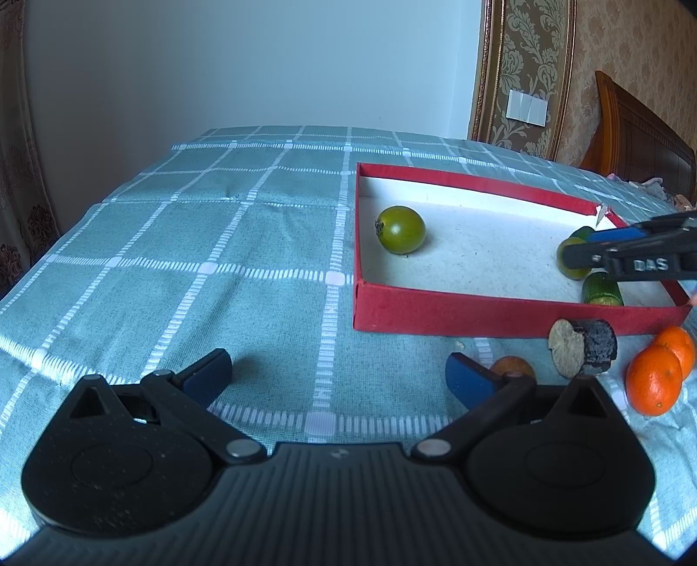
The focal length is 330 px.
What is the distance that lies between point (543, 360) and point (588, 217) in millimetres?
265

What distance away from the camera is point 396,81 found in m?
0.739

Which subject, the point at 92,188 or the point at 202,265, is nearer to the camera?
the point at 202,265

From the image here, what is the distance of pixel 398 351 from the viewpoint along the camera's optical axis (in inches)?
6.64

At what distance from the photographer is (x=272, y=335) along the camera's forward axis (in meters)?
0.173

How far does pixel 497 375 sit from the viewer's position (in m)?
0.102

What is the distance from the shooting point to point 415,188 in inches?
12.10

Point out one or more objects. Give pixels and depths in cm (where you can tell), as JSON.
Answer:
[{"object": "dark cut chunk", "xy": [584, 353], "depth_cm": 13.3}, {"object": "small orange fruit", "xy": [512, 368]}, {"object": "green checked cloth", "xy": [196, 244], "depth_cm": 23.9}]

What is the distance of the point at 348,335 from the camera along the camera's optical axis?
0.582 ft

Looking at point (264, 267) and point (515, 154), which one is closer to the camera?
point (264, 267)

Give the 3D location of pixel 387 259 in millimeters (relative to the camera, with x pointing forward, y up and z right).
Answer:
(230, 11, 35)

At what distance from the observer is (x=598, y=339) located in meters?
0.133

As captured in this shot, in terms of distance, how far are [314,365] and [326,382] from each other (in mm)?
12

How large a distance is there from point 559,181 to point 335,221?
44.7 centimetres

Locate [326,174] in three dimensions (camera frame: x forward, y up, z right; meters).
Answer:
(0.371, 0.118, -0.015)

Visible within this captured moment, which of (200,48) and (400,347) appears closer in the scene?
(400,347)

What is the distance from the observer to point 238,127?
594 millimetres

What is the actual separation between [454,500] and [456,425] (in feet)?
0.084
